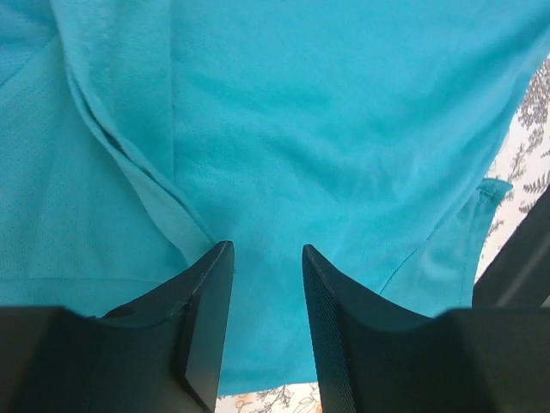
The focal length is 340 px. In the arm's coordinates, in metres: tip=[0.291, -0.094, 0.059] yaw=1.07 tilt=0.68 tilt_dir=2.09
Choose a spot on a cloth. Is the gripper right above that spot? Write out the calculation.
Cloth: at (273, 126)
Going straight down, the gripper lands at: (236, 220)
Offset right in the image ≈ 0.021 m
Offset up in the image ≈ 0.050 m
Image right, in the arm's axes = (cos(yaw), sin(yaw)) = (cos(1.07), sin(1.07)) = (0.480, 0.877)
Image up, in the arm's axes = (-sin(yaw), cos(yaw)) = (-0.877, 0.480)
Move = offset right × image right + offset up × image up = 0.021 × (0.480, 0.877) + 0.050 × (-0.877, 0.480) = (-0.034, 0.042) m
New position = tip + move = (0.291, -0.094) + (-0.034, 0.042) = (0.257, -0.052) m
Length of the move = √((-0.034)² + 0.042²) = 0.054 m
Lined up (within 0.02 m)? 0.054 ≥ 0.02, so no
